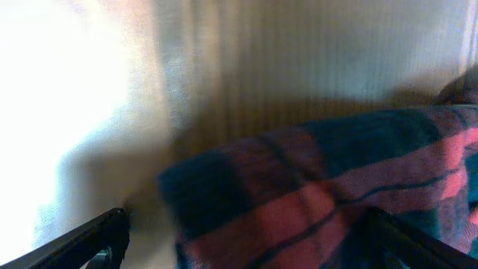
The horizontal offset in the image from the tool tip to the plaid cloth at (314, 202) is 2.4cm right.
